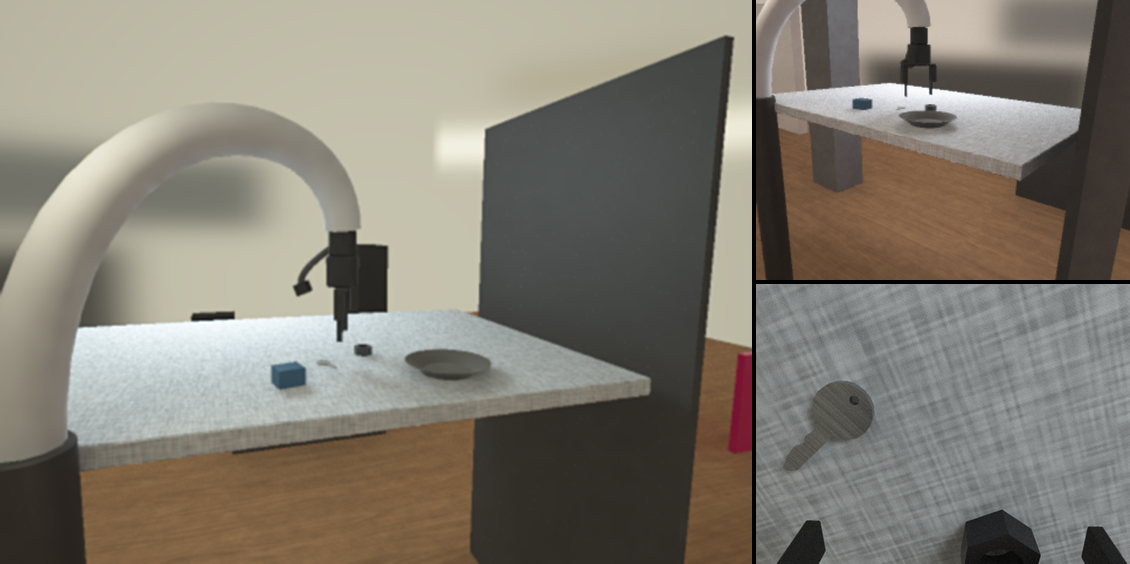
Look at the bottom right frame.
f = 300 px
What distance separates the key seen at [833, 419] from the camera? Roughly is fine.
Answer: 0.12 metres
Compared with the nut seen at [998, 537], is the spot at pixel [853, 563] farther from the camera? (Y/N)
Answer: Y
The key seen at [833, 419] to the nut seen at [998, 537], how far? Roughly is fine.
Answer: 0.08 metres
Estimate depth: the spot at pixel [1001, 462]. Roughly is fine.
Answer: 0.13 metres
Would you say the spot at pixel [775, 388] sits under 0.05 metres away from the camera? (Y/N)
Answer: N
